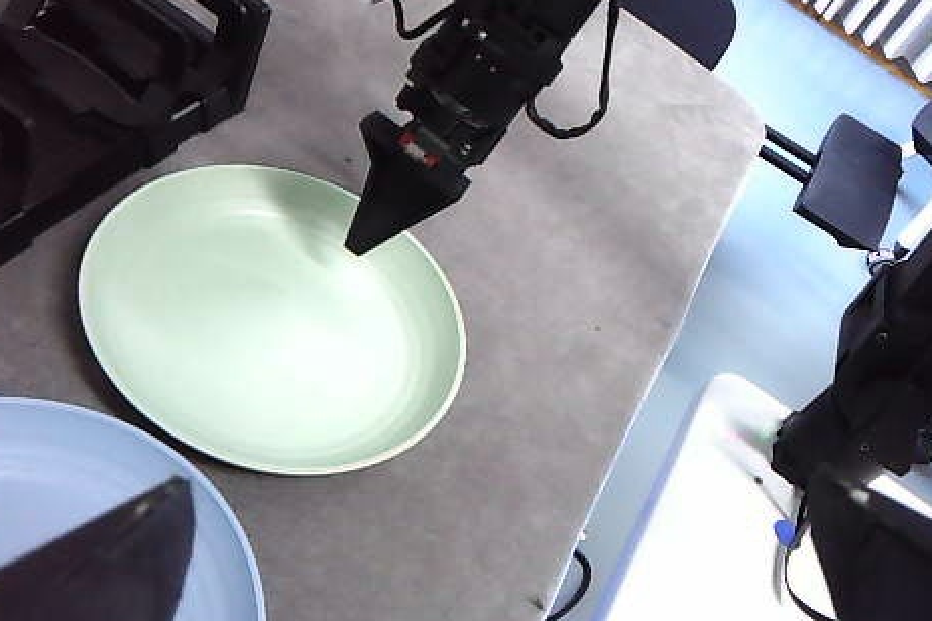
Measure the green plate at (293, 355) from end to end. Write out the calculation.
Actual size ≈ 19.9 cm
Edge pixels: (97, 232), (447, 407)
Apparent size = √((447 − 97)² + (407 − 232)²) = 391 px
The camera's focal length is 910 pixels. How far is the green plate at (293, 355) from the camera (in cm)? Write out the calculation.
Distance = focal length × actual size / apparent size = 910 × 19.9 / 391 = 46.3 cm
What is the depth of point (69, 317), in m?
0.45
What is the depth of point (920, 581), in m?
0.10
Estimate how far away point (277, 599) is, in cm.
40.8
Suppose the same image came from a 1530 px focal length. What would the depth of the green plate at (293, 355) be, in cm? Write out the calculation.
Distance = focal length × actual size / apparent size = 1530 × 19.9 / 391 = 77.9 cm
